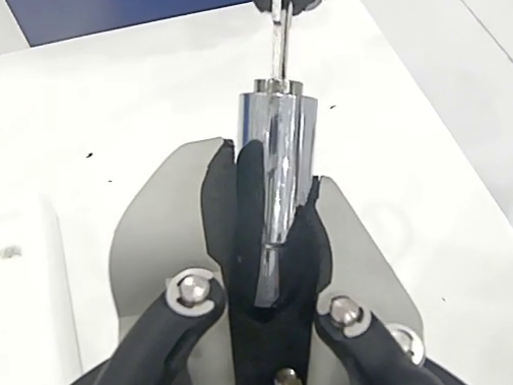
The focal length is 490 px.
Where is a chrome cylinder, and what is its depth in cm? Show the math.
Position in the image: (276, 115)
Edge pixels: (278, 80), (278, 299)
Span in the image = 299 - 80 = 219 px
Physical span ≈ 5.2 cm
Depth = focal length × physical span / span in the image = 490 × 5.2 / 219 = 11.6 cm
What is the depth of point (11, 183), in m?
0.47
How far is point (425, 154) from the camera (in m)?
0.48
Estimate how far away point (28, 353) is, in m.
0.34
